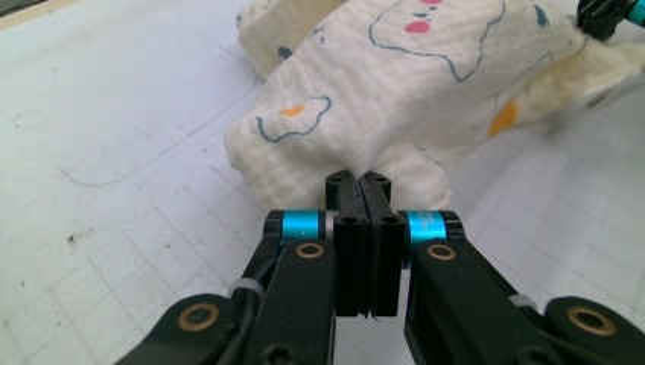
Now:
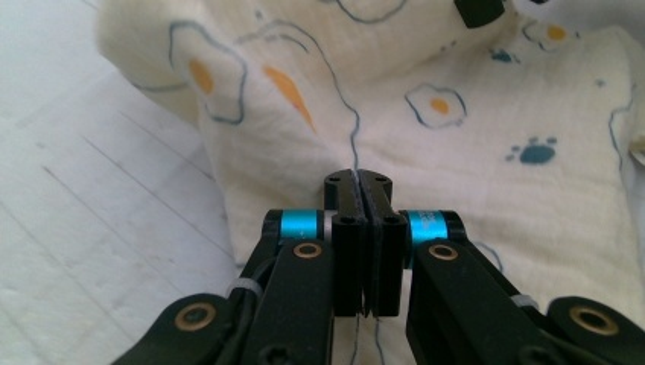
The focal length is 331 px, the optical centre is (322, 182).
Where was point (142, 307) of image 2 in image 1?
hidden
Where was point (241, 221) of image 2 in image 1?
hidden
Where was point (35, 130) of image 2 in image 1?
[199, 138]
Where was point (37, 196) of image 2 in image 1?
[207, 185]
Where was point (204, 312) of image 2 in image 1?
on the gripper
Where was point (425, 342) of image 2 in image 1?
on the gripper
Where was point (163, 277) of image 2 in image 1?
hidden
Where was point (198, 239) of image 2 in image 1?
hidden
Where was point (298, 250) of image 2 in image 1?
on the gripper
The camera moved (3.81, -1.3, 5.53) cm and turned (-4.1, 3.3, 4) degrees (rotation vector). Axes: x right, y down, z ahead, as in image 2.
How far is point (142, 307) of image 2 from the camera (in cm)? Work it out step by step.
Match in image 1: hidden, so can't triangulate
Depth by eye ~ 11.3 cm
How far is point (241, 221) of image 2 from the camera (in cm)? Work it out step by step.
Match in image 1: hidden, so can't triangulate
Depth by eye ~ 10.9 cm
